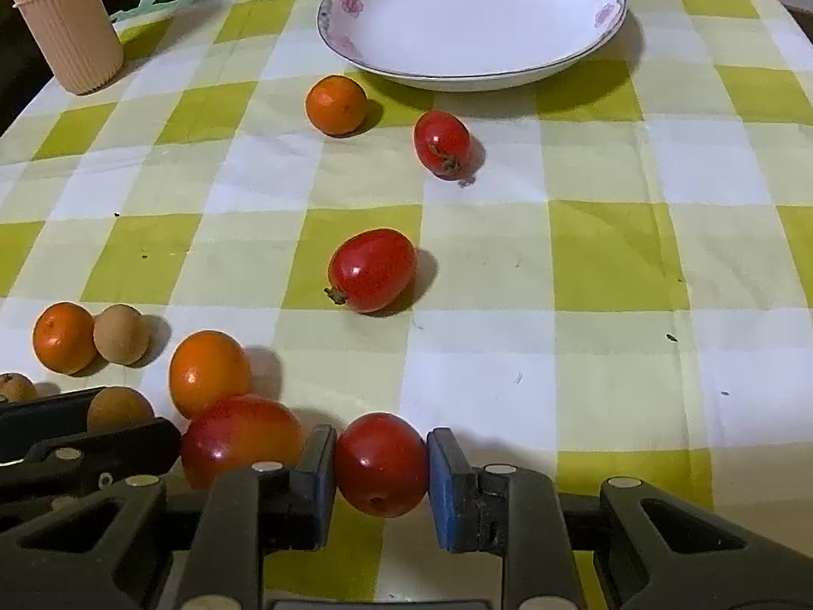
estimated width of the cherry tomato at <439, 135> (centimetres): 2.6
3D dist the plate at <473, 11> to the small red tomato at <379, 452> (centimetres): 30.6
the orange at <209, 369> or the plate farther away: plate
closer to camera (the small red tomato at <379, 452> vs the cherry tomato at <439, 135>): small red tomato
